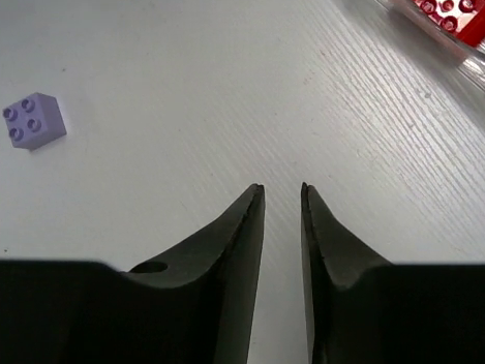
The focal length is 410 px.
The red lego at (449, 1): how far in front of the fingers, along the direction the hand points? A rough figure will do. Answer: 14 centimetres
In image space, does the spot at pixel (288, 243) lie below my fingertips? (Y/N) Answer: Y
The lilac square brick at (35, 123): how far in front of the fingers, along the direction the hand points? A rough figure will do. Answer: 11 centimetres
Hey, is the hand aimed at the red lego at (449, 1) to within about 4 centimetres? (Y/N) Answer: N
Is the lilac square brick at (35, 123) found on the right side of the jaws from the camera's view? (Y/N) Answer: N
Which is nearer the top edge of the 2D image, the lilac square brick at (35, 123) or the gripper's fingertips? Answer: the lilac square brick at (35, 123)
